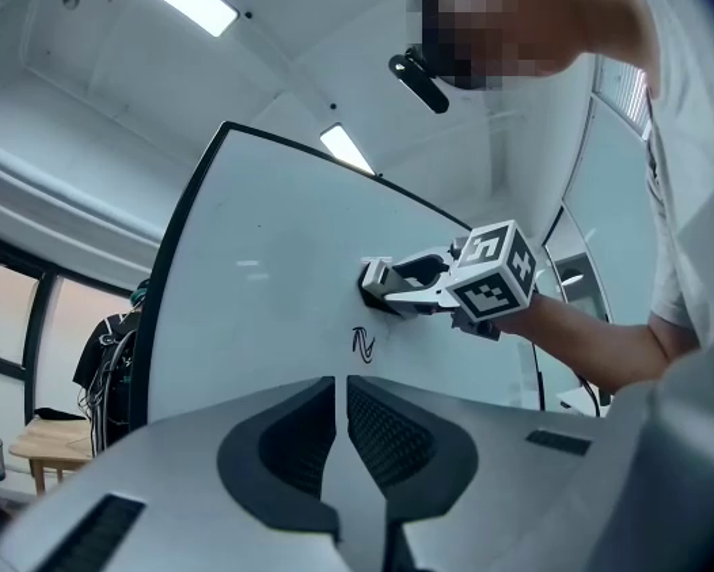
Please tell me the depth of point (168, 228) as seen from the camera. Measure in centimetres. about 19.2 cm
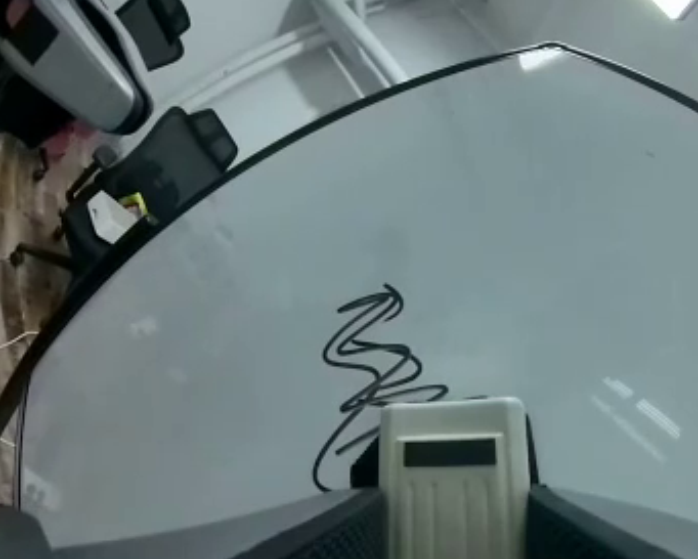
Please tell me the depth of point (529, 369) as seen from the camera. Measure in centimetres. about 11.5 cm
